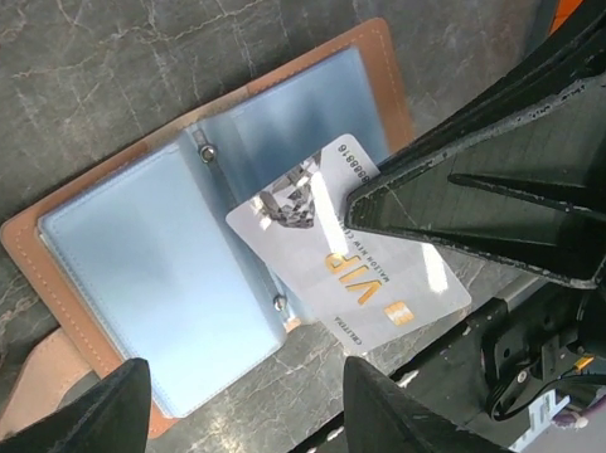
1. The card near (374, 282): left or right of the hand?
The answer is right.
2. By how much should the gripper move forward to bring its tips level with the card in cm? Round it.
Close to 5 centimetres.
